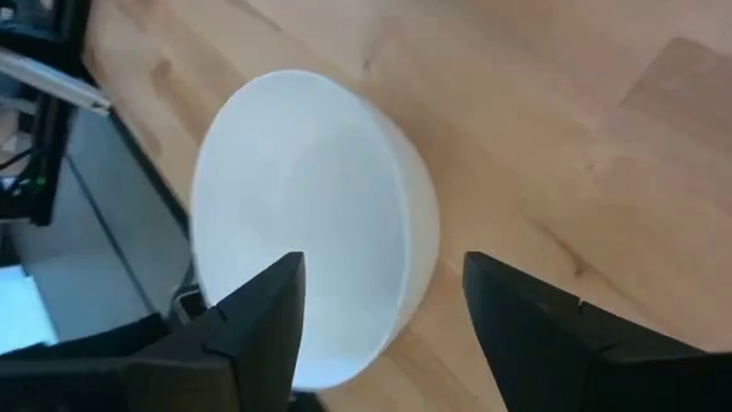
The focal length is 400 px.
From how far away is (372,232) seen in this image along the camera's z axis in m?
0.237

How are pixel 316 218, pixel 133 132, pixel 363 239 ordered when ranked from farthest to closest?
pixel 133 132 > pixel 316 218 > pixel 363 239

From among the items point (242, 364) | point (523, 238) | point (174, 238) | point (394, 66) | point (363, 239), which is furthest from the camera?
point (174, 238)

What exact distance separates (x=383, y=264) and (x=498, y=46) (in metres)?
0.127

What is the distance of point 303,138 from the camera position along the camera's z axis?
25.0 cm

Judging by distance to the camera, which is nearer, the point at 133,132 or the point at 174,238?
the point at 174,238

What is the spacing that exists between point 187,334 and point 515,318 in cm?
6.1

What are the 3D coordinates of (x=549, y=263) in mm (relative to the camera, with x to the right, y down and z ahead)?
(81, 25, 180)

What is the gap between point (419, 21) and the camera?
210mm

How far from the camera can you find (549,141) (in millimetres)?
177

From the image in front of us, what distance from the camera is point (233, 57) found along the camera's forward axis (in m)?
0.309

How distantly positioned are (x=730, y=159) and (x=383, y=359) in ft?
0.608

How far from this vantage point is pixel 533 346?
0.077 m

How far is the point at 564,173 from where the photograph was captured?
174 millimetres

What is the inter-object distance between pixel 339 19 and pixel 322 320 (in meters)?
0.185

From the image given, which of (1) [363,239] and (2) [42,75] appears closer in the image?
(1) [363,239]

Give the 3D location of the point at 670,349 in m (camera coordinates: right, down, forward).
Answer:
(0.047, 0.022, 0.064)

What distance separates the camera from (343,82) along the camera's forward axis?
9.61 inches

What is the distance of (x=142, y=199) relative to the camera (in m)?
0.421

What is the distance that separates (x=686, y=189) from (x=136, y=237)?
1.548 ft

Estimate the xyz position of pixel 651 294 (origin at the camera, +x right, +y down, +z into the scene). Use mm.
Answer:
(110, 34, 158)

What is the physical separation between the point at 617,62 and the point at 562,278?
0.090 meters

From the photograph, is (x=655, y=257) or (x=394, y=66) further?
(x=394, y=66)
